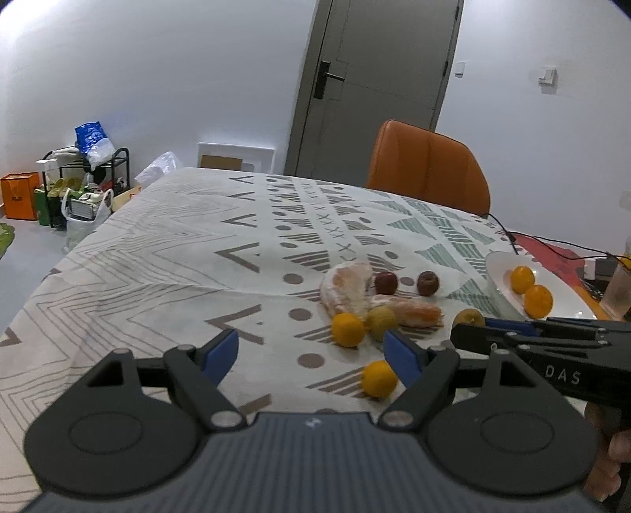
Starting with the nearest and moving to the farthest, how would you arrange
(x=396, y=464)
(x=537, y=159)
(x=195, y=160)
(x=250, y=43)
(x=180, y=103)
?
(x=396, y=464)
(x=537, y=159)
(x=250, y=43)
(x=180, y=103)
(x=195, y=160)

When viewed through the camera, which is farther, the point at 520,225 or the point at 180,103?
the point at 180,103

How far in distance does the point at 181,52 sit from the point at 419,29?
1423 millimetres

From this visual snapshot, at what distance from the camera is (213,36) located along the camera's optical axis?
1.21 m

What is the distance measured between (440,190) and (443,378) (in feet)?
3.03

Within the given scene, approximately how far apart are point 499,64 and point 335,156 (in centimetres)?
113.4

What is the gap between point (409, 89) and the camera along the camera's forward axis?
1508mm

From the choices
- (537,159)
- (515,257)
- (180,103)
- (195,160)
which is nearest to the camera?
(515,257)

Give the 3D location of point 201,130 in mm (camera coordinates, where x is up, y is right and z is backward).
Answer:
(781, -652, -1508)

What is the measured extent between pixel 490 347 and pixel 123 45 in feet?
6.80

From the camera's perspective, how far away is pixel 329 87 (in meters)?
1.47

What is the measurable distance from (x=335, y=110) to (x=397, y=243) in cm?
146.1

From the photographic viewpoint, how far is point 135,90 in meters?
1.29

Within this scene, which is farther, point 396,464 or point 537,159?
point 537,159

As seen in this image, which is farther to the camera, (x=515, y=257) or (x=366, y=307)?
(x=515, y=257)

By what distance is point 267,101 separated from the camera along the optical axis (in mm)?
1478

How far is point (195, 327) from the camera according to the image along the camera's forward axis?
0.643ft

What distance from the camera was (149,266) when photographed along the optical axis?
0.24 m

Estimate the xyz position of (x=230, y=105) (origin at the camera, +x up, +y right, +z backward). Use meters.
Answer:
(0.900, -0.474, -1.461)

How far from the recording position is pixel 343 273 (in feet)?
0.88

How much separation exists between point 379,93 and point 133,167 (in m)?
1.59

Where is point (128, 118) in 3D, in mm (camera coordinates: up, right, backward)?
(882, -1126, -1372)

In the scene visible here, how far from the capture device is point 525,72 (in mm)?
849
